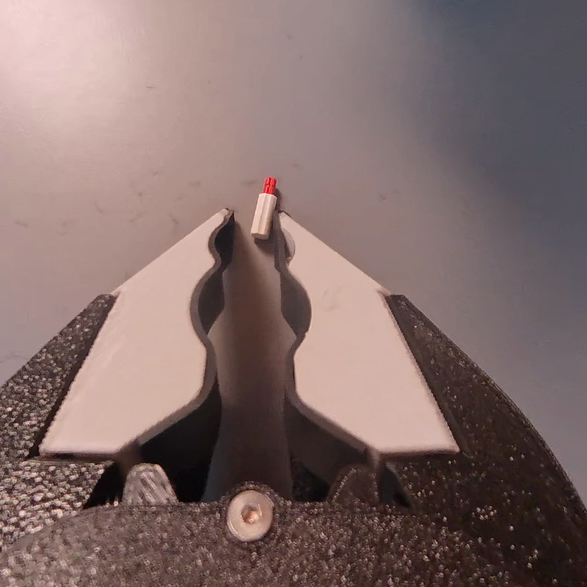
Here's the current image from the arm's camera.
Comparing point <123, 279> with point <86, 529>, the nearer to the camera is point <86, 529>.
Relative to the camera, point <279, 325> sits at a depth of 5.8 in.
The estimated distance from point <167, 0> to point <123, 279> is 4.8 in.
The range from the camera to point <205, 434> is 2.9 in.
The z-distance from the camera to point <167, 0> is 6.3 in.
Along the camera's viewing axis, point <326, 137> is 6.3 in out.
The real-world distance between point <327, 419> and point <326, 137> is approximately 4.9 in.
